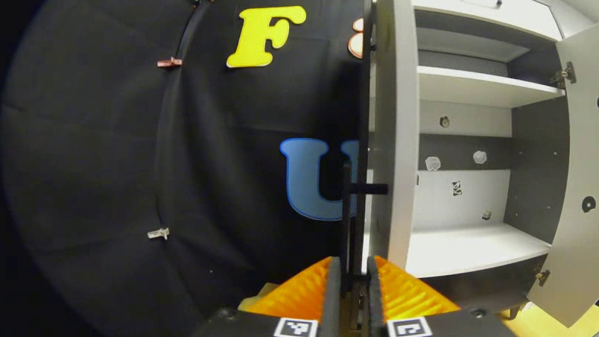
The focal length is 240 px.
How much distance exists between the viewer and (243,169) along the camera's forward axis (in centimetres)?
74.0

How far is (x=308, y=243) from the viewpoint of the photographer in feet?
2.416

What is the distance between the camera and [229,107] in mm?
737

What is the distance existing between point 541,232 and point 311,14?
3.566ft

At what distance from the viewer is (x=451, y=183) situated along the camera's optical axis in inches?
23.18

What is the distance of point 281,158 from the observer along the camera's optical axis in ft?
2.399

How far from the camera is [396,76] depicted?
0.128 meters

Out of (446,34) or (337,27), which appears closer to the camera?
(446,34)

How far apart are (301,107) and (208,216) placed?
506mm

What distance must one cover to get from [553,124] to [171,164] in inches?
44.17

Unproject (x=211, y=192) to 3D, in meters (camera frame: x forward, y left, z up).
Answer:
(0.745, 0.289, -0.093)

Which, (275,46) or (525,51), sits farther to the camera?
(275,46)

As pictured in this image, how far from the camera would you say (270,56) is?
0.722m

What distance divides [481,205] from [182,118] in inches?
40.07

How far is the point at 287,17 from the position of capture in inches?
28.16

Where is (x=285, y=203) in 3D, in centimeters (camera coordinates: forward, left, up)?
(73.4, 4.5, -12.5)

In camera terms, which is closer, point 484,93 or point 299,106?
point 484,93

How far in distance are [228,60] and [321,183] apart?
1.879ft

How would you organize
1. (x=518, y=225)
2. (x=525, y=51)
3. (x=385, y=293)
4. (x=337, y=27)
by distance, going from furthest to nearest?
(x=337, y=27), (x=518, y=225), (x=525, y=51), (x=385, y=293)

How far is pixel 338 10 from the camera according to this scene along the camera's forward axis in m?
0.700

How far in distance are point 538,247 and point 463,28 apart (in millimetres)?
630

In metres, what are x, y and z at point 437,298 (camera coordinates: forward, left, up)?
(0.074, -0.053, -0.065)

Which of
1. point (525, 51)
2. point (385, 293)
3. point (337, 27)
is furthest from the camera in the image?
point (337, 27)
